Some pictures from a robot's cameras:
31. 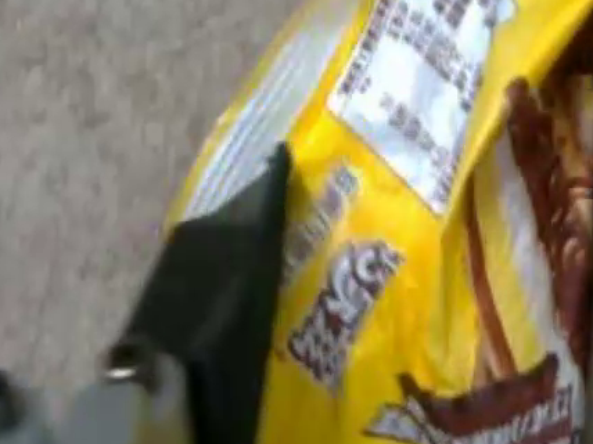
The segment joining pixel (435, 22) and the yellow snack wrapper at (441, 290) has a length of three centimetres.
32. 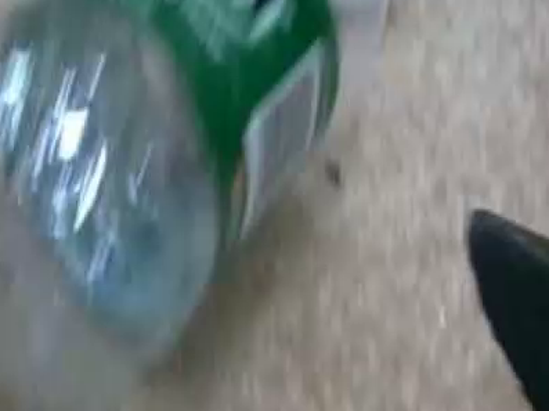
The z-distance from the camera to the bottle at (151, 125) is thirteen centimetres.
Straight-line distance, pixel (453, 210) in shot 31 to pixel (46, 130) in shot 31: ten centimetres.
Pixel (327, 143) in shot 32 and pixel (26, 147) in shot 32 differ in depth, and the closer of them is pixel (26, 147) in shot 32.
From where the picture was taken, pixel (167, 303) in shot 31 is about nine centimetres away.
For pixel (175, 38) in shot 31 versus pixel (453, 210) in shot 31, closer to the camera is pixel (453, 210) in shot 31.
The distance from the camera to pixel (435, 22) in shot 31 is eleven centimetres.
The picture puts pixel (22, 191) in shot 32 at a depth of twelve centimetres.
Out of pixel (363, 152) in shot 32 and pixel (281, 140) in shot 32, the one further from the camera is pixel (363, 152) in shot 32.
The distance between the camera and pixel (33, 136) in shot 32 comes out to twelve centimetres.
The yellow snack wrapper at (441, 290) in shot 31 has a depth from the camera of ten centimetres.
